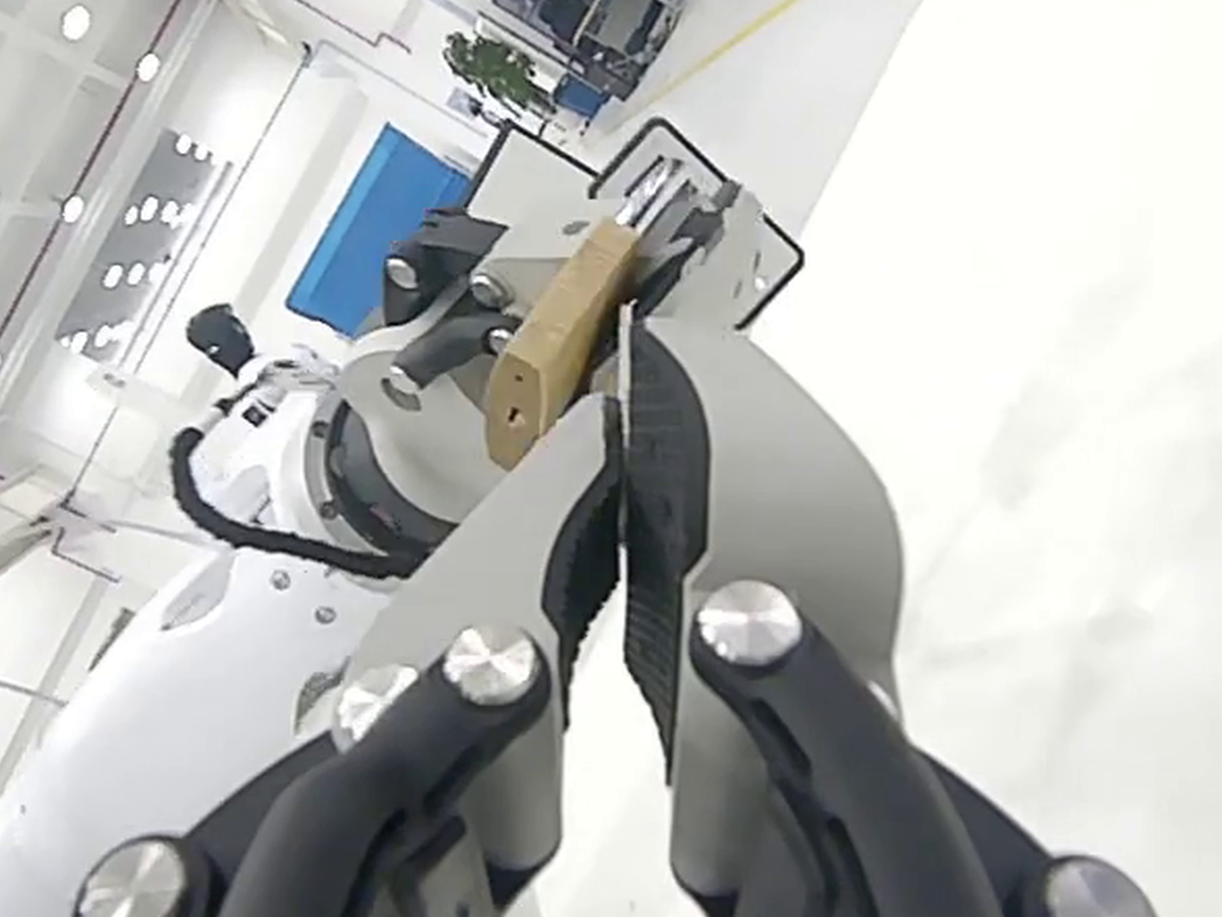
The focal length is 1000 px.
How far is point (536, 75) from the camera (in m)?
5.220
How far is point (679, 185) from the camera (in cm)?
18.2
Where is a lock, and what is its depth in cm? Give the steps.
Position in the image: (552, 339)
Endpoints: (485, 432), (689, 178)
Span in the image = sqrt((689 - 485)**2 + (432 - 178)**2) = 326 px
Real span ~ 5.8 cm
Depth = focal length * real span / span in the image = 1000 * 5.8 / 326 = 17.8 cm
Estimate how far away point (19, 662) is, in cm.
536.3
